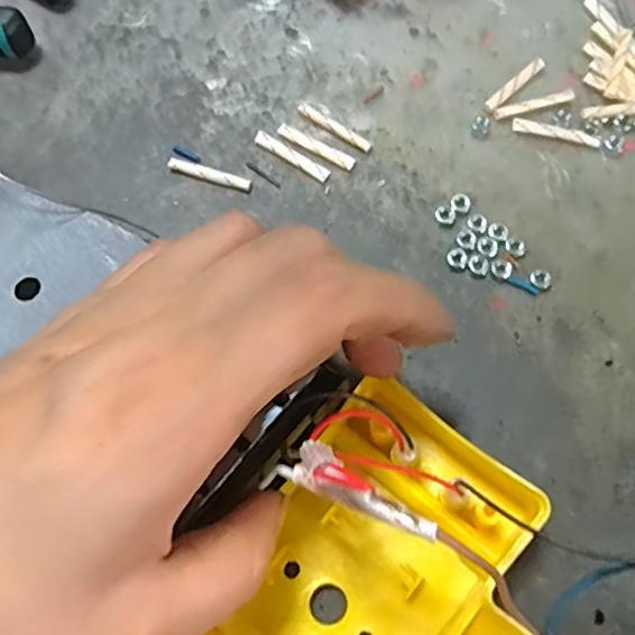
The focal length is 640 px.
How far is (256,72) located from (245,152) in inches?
1.38

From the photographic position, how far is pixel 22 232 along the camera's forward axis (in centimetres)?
20.2

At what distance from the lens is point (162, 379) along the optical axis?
0.121 m

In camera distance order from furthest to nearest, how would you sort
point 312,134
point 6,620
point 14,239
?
point 312,134
point 14,239
point 6,620

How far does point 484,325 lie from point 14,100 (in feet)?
0.615

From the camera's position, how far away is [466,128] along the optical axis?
233 mm

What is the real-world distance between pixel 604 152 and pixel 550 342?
7.6 centimetres

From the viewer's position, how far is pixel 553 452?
0.196m

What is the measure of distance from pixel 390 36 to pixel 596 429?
0.531 feet

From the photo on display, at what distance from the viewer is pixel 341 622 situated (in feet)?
0.583

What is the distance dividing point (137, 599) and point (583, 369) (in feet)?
0.494

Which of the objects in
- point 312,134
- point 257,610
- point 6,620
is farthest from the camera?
point 312,134

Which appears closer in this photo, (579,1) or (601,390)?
(601,390)

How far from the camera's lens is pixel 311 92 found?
23.7 cm

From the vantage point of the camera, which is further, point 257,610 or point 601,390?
point 601,390

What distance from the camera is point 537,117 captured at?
232 millimetres

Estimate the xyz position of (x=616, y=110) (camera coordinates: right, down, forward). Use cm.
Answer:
(10.7, -7.4, 22.8)

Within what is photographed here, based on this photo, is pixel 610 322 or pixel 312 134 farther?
pixel 312 134

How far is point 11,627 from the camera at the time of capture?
0.370 ft

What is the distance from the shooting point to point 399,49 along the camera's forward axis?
0.798ft

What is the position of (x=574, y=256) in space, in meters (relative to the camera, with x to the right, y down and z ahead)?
(0.088, -0.021, 0.218)

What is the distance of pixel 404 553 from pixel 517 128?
0.502 feet

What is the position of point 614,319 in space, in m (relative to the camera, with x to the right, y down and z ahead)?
(0.098, 0.001, 0.211)
